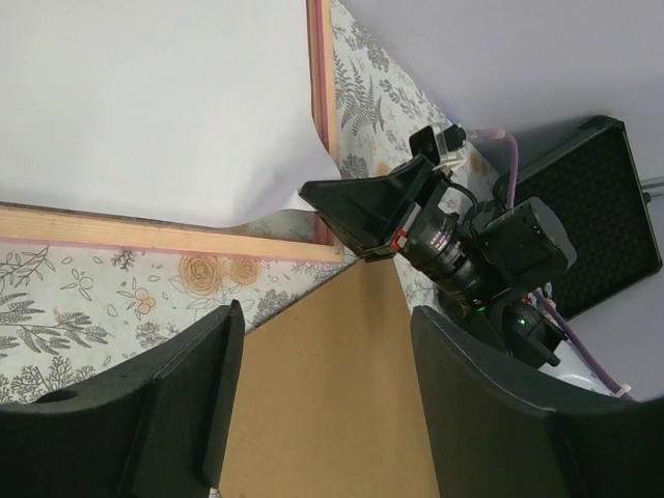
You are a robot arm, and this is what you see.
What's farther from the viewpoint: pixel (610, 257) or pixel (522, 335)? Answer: Pixel (610, 257) is deeper.
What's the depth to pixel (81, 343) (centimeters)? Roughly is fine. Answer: Approximately 27 cm.
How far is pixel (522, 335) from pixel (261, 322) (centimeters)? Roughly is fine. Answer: Around 23 cm.
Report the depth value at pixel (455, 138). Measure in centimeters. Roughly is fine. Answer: About 42 cm from the camera.
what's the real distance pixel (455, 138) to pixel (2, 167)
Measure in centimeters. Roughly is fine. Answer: roughly 36 cm
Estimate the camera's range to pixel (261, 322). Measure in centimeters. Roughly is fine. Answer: 38 cm from the camera.
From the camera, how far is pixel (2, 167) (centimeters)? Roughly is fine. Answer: It's roughly 25 cm from the lens.
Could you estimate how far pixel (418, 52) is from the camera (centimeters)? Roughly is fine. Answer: 60 cm or so.
